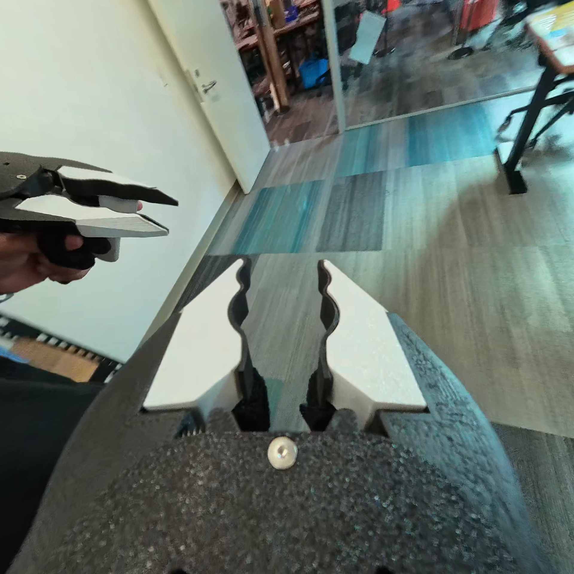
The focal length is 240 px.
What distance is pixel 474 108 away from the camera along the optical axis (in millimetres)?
2188

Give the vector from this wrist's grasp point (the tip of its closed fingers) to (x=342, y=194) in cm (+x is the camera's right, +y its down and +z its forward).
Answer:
(47.5, -77.7, 191.6)

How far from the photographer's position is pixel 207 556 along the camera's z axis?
3.8cm

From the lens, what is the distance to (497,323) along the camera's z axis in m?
1.145

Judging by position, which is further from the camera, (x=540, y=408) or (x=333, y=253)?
(x=333, y=253)

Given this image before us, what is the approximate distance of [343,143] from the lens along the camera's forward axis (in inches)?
100.48

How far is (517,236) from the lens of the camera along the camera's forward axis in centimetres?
136.4

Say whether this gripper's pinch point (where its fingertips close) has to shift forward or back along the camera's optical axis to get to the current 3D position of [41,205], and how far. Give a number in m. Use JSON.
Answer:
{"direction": "forward", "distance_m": 0.036}

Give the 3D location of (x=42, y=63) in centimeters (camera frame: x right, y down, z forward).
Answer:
(-119.1, -109.1, 117.4)

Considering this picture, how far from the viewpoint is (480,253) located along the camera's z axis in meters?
1.374

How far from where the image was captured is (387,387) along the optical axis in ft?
0.218

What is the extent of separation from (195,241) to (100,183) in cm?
201.3

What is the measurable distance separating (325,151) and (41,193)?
2809 millimetres

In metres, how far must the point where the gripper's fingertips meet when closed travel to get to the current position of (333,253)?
1.624

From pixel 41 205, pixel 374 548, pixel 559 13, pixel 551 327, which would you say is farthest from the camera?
pixel 559 13

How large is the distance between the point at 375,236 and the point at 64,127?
189.8 cm

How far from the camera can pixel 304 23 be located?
3126mm

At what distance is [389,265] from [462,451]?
1.592 m

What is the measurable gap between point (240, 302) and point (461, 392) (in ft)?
0.259

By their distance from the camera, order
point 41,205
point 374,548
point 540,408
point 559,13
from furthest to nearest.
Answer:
point 559,13
point 540,408
point 41,205
point 374,548

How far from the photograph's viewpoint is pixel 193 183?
2.075 m

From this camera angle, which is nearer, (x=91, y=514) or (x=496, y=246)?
(x=91, y=514)

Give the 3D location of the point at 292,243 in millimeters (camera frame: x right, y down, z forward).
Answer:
(44, -348, 1916)

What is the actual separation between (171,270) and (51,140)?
948 mm

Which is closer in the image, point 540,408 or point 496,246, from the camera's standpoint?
point 540,408

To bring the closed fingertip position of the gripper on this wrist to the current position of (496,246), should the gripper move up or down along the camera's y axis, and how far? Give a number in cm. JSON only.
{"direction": "up", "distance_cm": 21.7}

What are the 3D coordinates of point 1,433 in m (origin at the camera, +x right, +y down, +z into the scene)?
(-0.235, 0.121, 0.198)
